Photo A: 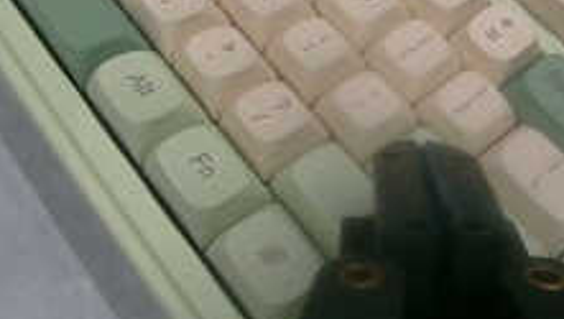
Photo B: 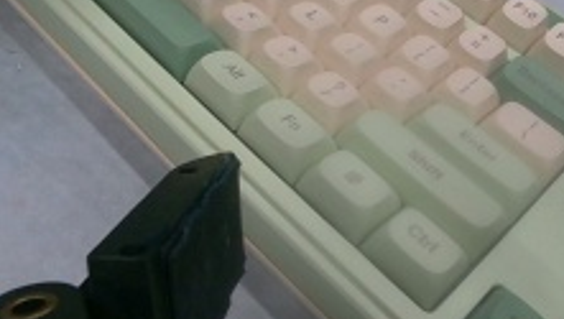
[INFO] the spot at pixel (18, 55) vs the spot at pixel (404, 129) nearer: The spot at pixel (404, 129)
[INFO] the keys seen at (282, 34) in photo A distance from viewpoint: 13 cm
